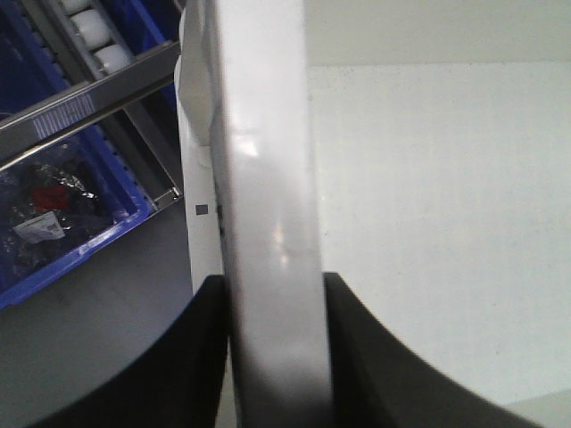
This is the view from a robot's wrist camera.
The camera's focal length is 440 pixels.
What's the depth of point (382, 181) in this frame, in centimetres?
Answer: 30.9 cm
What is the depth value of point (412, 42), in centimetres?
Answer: 27.3 cm
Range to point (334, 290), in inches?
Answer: 4.1 in
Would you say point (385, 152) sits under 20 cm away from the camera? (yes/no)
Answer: no
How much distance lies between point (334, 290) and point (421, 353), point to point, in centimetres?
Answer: 23.7 cm
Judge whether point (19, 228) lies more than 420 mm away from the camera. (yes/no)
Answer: yes
